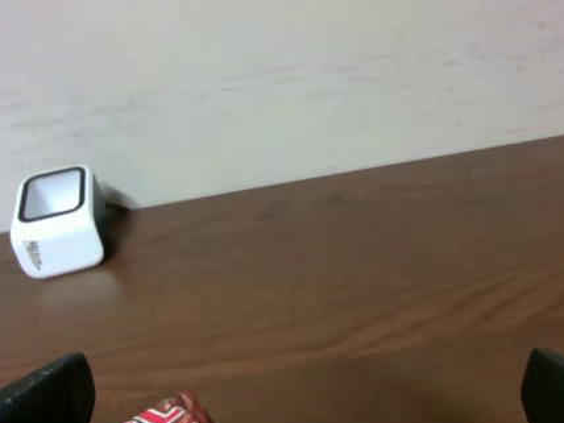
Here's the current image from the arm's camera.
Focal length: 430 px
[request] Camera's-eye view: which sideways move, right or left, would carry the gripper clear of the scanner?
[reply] right
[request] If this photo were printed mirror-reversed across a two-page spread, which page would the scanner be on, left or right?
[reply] right
